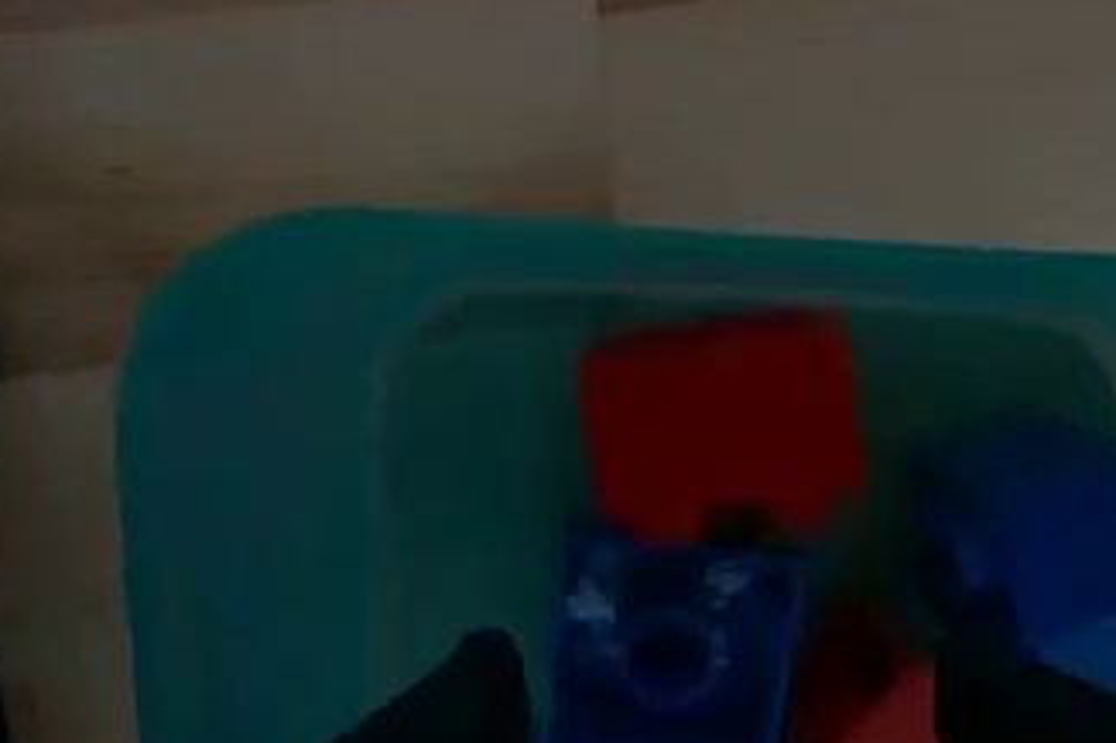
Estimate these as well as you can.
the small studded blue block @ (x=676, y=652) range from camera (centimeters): 14.2
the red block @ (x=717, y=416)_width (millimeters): 32
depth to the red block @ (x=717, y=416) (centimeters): 13.1
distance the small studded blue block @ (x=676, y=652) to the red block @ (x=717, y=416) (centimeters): 3.2
